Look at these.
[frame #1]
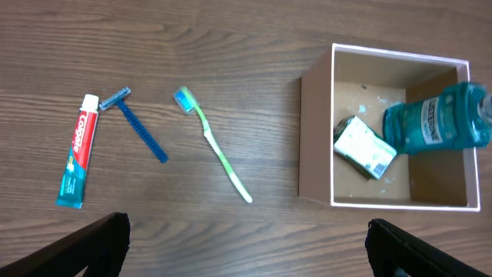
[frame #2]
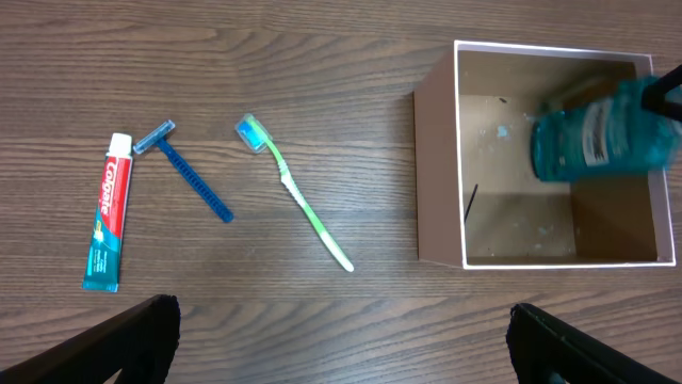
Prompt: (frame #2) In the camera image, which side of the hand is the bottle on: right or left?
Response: right

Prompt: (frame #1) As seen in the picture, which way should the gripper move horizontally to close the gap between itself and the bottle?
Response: right

